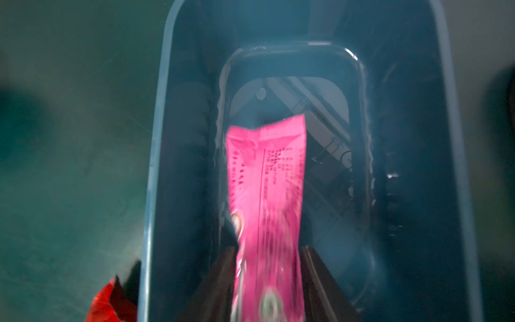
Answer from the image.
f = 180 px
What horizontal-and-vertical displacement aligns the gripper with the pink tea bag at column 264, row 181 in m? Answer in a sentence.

The lateral and vertical move bringing the gripper in line with the pink tea bag at column 264, row 181 is 0.001 m left and 0.021 m up.

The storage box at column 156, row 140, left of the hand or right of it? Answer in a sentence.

With respect to the fingers, the storage box at column 156, row 140 is located on the left.

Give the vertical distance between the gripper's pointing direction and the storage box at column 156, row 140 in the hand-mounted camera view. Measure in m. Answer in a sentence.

To bring the jaws onto the storage box at column 156, row 140 vertically in the wrist view, the gripper should travel 0.052 m up.

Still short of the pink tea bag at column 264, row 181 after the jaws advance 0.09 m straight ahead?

No

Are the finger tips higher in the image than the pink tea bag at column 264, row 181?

No.

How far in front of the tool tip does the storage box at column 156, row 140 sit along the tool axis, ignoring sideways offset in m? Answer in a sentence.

The gripper's remaining advance to be level with the storage box at column 156, row 140 is 0.032 m.

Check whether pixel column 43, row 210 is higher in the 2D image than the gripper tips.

Yes.

